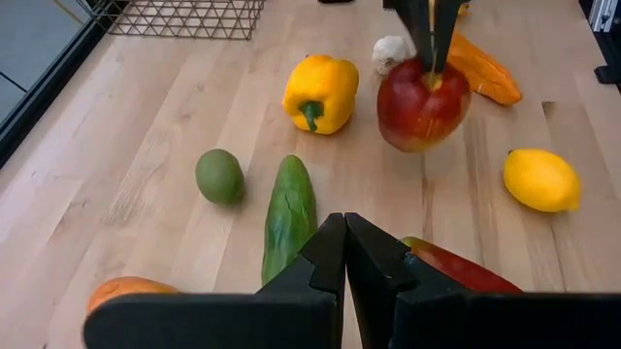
Tell me which of the point at x=201, y=32 and the red apple located at x=423, y=102 is more distant from the lens. Answer: the point at x=201, y=32
What's the additional depth of the point at x=583, y=132 compared with the point at x=89, y=321? Give it in centimetres. Answer: 31cm
distance from camera to the point at x=372, y=79? Give it in centimetres. Answer: 41cm
What is the distance between the camera and the point at x=558, y=101? Give it in centimetres. Answer: 37cm
What depth would a depth sensor at the camera report for the point at x=83, y=138? Give it in centimetres. Answer: 39cm
Can you tell how far the point at x=103, y=150 is from the camera? Give it in centimetres. Answer: 38cm
How far from the red apple located at x=423, y=102 is the point at x=83, y=138? Give it in centimetres. Answer: 40cm
